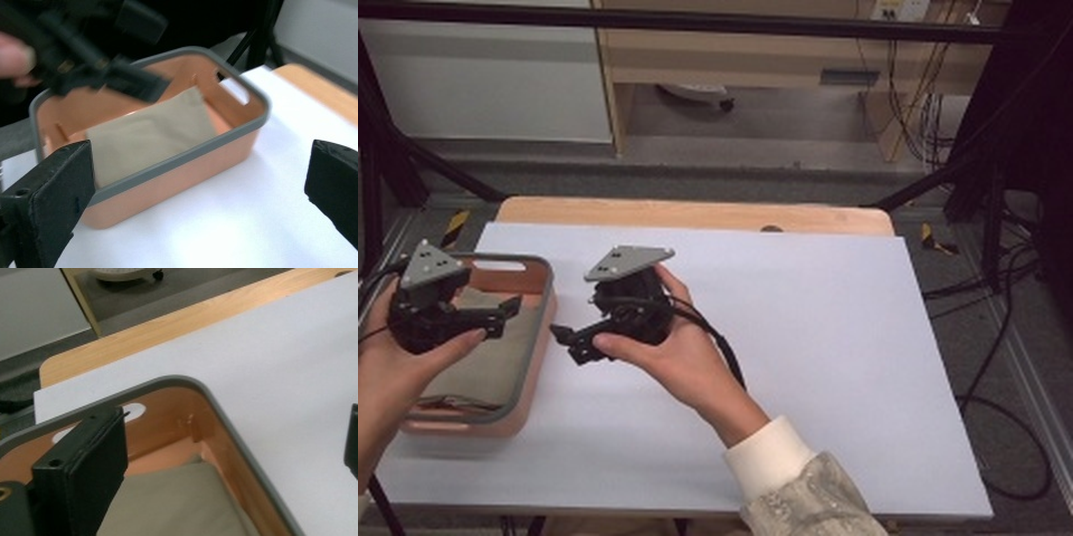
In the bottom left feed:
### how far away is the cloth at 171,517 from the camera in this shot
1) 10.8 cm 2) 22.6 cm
2

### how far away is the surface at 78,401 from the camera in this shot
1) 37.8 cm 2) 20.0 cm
1

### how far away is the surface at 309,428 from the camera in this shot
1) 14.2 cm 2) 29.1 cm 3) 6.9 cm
2

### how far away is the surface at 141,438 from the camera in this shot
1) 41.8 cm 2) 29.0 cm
2

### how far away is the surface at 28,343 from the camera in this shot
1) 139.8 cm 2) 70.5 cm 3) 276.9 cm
1

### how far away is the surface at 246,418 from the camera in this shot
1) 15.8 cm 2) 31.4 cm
2

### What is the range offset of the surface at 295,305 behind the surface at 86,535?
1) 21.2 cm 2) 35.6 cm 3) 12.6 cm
2

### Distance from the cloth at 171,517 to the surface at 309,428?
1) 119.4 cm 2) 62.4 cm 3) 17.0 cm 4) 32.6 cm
3

